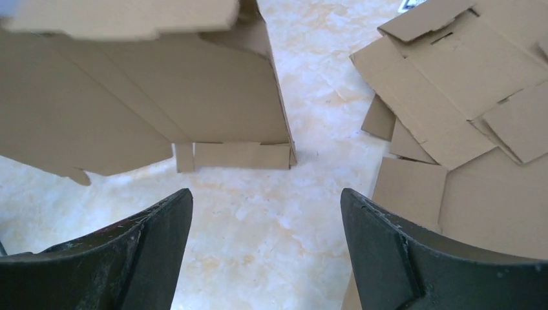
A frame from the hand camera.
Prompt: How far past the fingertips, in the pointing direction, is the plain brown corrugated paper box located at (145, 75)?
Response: The plain brown corrugated paper box located at (145, 75) is 11.4 cm ahead.

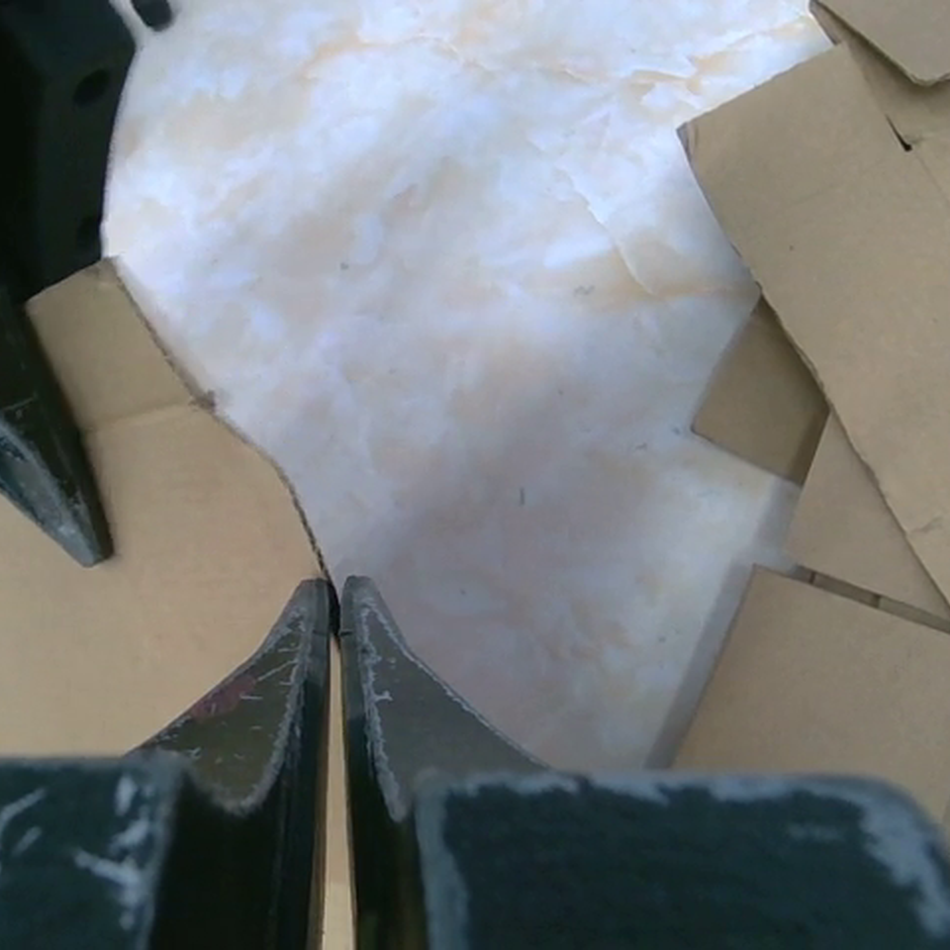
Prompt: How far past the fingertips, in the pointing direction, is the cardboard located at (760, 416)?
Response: The cardboard located at (760, 416) is 10.9 cm ahead.

